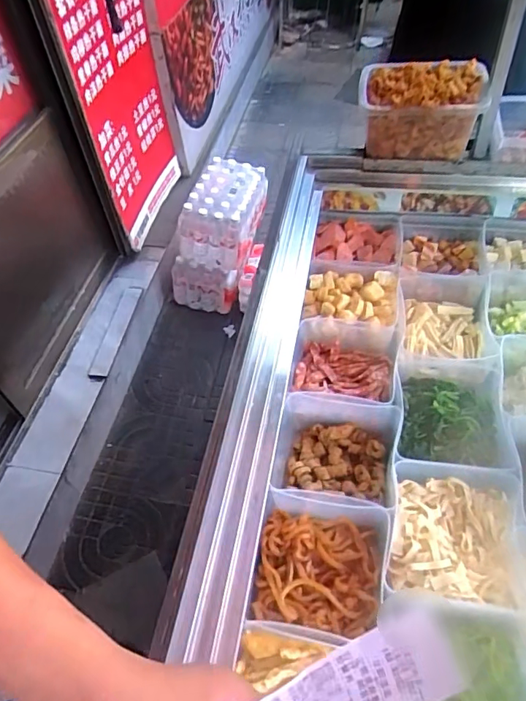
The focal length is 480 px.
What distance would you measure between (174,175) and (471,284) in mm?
1384

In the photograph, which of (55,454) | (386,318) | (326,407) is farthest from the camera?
(55,454)

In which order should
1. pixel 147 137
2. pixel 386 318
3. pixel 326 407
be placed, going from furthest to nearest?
1. pixel 147 137
2. pixel 386 318
3. pixel 326 407

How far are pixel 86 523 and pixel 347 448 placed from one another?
957mm

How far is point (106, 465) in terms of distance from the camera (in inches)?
59.72

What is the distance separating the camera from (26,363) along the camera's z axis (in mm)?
1465

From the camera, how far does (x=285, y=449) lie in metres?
0.86

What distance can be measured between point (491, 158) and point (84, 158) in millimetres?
1156

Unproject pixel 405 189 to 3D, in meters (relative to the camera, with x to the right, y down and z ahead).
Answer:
(0.284, -0.321, 0.967)

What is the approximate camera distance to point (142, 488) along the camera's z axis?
1438 millimetres

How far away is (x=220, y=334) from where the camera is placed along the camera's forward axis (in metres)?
1.68

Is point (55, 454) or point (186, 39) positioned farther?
point (186, 39)

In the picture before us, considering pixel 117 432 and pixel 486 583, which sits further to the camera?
pixel 117 432

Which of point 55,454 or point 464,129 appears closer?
point 464,129

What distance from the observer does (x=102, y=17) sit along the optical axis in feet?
3.44

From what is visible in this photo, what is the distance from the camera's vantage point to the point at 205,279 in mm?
1666

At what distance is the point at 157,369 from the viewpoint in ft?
5.67

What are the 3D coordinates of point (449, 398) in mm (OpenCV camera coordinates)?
(283, 72, 734)

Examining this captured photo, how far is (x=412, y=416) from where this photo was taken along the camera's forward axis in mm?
736

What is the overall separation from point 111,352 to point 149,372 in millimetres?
204

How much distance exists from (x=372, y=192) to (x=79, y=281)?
1.04m

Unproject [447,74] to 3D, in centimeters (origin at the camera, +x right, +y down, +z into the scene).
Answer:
(29.5, -44.3, 77.6)

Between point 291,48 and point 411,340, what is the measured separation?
2.03 metres
